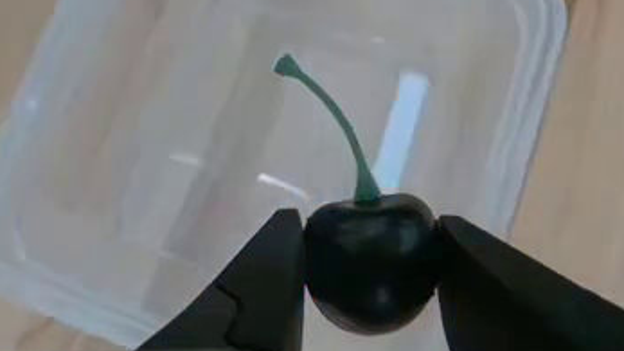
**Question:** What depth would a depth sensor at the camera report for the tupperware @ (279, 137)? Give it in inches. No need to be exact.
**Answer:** approximately 10 inches

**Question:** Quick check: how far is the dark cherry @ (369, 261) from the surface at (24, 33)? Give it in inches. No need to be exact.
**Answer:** approximately 10 inches

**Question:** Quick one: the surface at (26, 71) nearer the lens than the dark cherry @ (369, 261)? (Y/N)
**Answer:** N

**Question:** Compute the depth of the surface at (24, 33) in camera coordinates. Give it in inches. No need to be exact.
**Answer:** approximately 11 inches

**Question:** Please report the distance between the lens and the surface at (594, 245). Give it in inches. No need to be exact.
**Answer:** approximately 10 inches

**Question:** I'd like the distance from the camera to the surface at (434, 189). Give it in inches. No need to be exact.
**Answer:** approximately 10 inches

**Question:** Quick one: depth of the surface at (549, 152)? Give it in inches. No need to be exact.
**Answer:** approximately 10 inches

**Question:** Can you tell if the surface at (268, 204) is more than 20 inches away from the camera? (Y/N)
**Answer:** N

